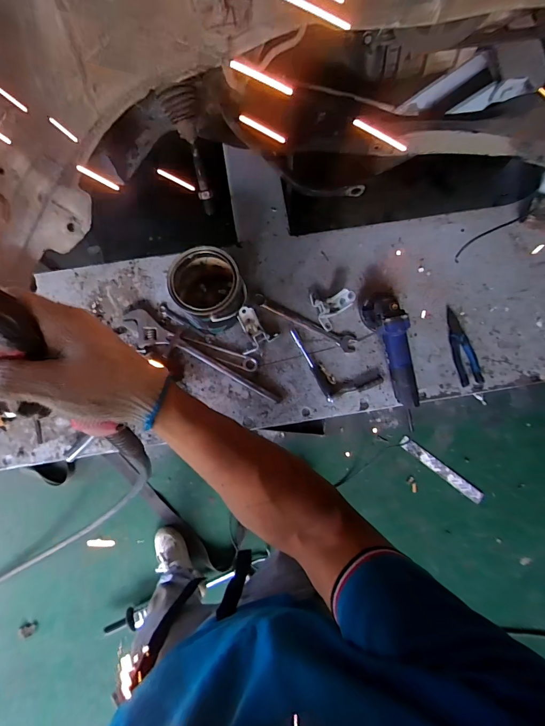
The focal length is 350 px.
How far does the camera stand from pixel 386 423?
4.554ft

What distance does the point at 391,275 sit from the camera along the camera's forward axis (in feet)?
3.095

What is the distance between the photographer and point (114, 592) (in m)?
1.274

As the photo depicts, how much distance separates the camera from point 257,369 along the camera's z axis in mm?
884

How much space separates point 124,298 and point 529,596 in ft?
5.652

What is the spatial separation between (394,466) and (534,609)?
700 millimetres

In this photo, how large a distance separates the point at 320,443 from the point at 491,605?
0.883m

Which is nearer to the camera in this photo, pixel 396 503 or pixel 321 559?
pixel 321 559

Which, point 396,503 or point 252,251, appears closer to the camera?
point 252,251

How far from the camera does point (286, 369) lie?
89.0 cm

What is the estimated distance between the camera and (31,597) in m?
1.299

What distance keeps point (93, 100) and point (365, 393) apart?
75.9 cm

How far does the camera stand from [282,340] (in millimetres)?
903

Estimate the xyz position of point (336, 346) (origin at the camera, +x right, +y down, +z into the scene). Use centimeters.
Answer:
(16.6, -4.2, 89.9)

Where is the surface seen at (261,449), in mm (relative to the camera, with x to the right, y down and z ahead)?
(-11, 84, 337)

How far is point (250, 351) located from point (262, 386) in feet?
0.303

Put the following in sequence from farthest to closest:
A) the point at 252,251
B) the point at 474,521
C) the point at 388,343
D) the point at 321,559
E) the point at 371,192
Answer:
the point at 371,192, the point at 474,521, the point at 252,251, the point at 388,343, the point at 321,559

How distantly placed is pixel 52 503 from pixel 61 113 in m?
1.362

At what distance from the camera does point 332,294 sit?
934 millimetres

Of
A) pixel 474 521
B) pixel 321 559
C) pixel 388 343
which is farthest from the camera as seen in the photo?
pixel 474 521

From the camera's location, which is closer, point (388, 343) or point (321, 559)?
point (321, 559)

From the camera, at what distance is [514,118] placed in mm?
617

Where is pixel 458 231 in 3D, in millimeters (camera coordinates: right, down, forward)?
(520, -368, 972)
